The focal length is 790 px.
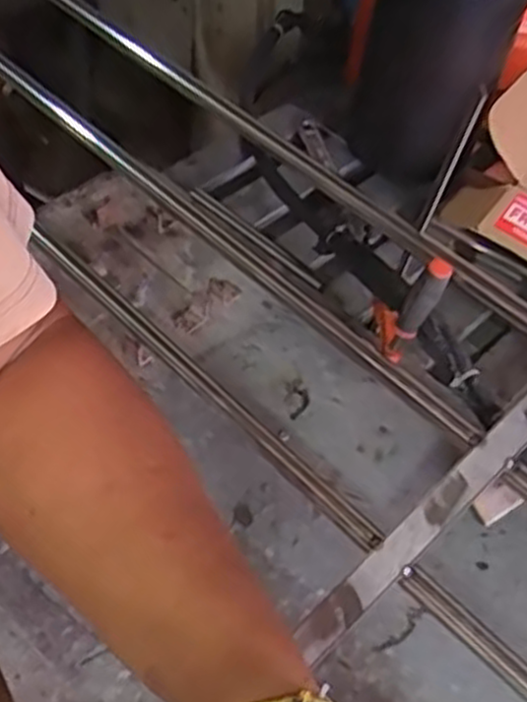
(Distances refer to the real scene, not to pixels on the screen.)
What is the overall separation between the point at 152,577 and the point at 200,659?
3.9cm

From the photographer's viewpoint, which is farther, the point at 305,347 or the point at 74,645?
the point at 305,347

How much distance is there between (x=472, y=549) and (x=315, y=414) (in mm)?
161

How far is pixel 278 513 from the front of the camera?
592 millimetres

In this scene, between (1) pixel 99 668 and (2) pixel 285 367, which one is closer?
(1) pixel 99 668

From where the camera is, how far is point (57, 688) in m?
0.499

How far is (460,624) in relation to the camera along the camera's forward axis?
492 millimetres

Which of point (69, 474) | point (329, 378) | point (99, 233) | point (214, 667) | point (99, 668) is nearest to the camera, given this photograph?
point (214, 667)

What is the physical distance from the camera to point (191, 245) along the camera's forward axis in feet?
2.505

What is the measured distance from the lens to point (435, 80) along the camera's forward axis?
0.750 meters

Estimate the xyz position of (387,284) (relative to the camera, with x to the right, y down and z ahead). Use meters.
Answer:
(0.101, -0.054, 0.654)

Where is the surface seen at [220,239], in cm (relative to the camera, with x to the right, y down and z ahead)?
(-3.6, -9.1, 65.6)

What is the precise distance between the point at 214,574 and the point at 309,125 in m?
0.691

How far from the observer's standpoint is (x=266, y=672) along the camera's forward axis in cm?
29.4

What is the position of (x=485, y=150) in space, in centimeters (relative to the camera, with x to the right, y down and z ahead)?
(22.8, -20.6, 84.1)

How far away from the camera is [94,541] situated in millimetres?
338

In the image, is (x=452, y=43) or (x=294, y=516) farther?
(x=452, y=43)

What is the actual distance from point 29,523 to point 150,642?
8.1 centimetres

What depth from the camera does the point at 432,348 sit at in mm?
636

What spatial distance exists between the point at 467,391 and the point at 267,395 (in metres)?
0.159

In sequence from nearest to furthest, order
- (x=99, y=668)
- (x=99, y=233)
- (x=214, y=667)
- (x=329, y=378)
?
(x=214, y=667)
(x=99, y=668)
(x=329, y=378)
(x=99, y=233)

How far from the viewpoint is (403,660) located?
0.529 metres

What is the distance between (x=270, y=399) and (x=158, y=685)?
1.136ft
